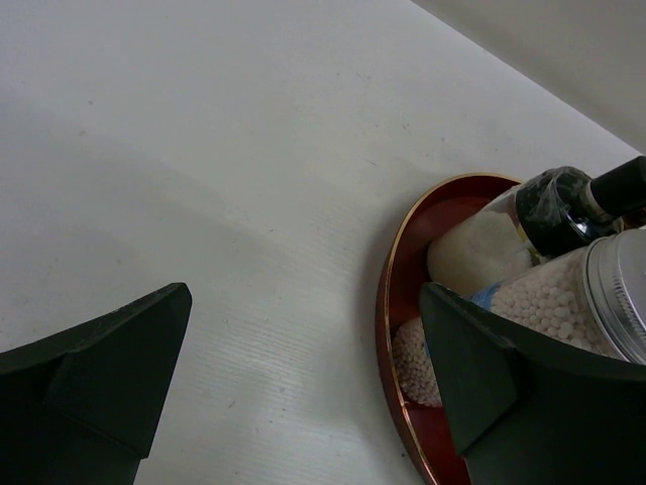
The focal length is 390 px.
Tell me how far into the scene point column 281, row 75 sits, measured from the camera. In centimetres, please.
32.5 cm.
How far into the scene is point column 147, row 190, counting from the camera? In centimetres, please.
23.9 cm.
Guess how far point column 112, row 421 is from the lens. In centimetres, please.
9.6 cm.
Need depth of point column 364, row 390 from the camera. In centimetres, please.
24.5 cm.
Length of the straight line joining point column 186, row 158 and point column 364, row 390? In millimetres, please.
189 mm.
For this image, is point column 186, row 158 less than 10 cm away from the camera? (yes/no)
No.
